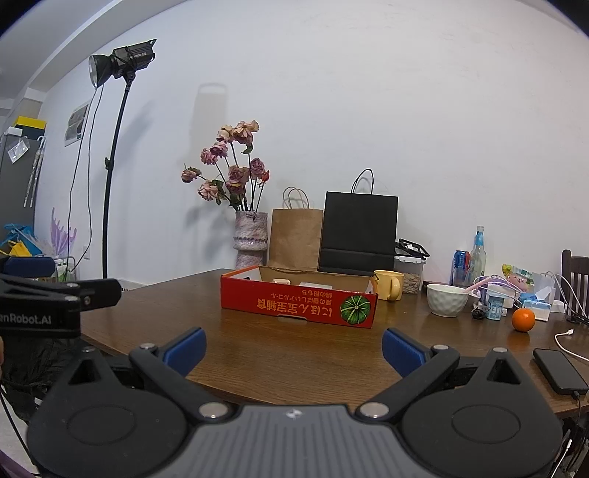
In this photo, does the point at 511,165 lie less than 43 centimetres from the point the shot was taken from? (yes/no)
No.

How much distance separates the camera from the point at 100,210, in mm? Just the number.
1407

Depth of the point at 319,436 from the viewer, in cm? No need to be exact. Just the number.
5

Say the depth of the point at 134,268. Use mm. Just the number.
1352

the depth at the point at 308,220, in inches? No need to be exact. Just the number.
40

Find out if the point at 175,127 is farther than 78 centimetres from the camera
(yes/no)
Yes.

